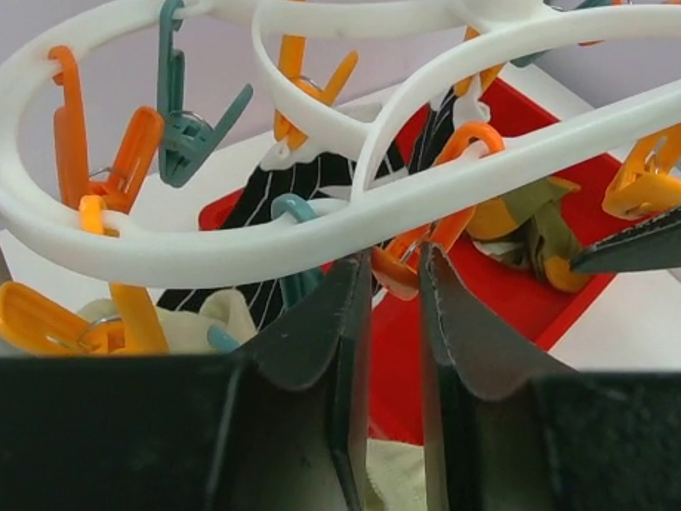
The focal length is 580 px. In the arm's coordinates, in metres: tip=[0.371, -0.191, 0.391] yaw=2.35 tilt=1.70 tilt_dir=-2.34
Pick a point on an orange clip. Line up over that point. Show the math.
Orange clip: at (151, 129)
Where the gripper would land: (394, 257)
Offset right in the picture ≈ -0.072 m
Offset up in the picture ≈ 0.038 m
Picture right, in the arm's axes = (cos(yaw), sin(yaw)) = (cos(2.35), sin(2.35)) = (-0.703, 0.711)
Picture up, in the arm's axes = (-sin(yaw), cos(yaw)) = (-0.711, -0.703)
Move = offset right × picture right + offset up × picture up = -0.072 × (-0.703, 0.711) + 0.038 × (-0.711, -0.703) = (0.024, -0.078) m
New position = tip + move = (0.371, -0.191) + (0.024, -0.078) = (0.395, -0.269) m
Distance to move = √(0.024² + (-0.078)²) = 0.082 m
Lined up already (within 0.02 m)? 0.082 ≥ 0.02, so no
